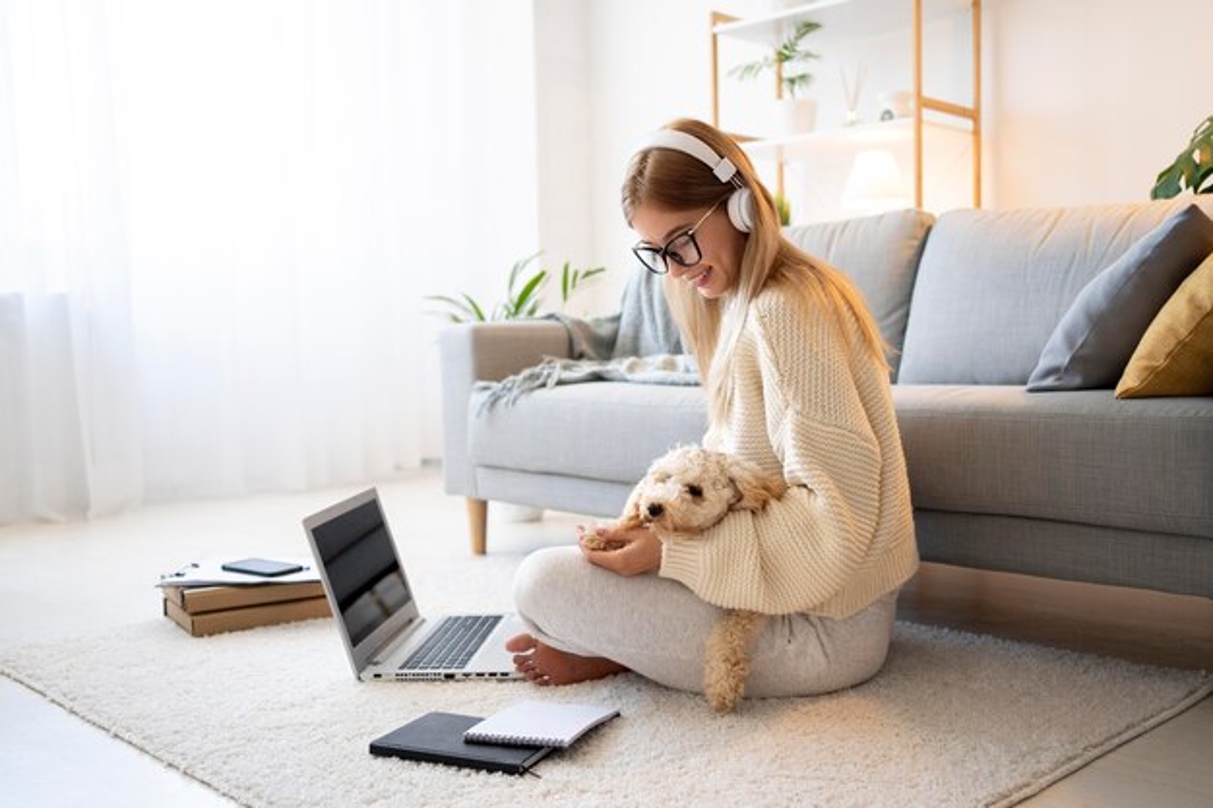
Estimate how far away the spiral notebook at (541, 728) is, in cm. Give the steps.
Opposite edges: (463, 738), (620, 714)
Real size parallel to the image plane ≈ 21.4 cm
Apparent size = √((620 - 463)² + (738 - 714)²) = 159 px
Focal length ≈ 1240 px
Distance from the camera = focal length · real size / apparent size = 1240 · 21.4 / 159 = 166.9 cm
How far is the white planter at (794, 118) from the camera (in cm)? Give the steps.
Opposite edges: (776, 115), (816, 115)
Real size parallel to the image plane ≈ 14.3 cm
Apparent size = 816 - 776 = 40 px
Distance from the camera = focal length · real size / apparent size = 1240 · 14.3 / 40 = 443.3 cm
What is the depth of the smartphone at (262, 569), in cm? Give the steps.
Opposite edges: (222, 564), (302, 571)
Real size parallel to the image plane ≈ 16.1 cm
Apparent size = √((302 - 222)² + (571 - 564)²) = 80 px
Distance from the camera = focal length · real size / apparent size = 1240 · 16.1 / 80 = 249.6 cm
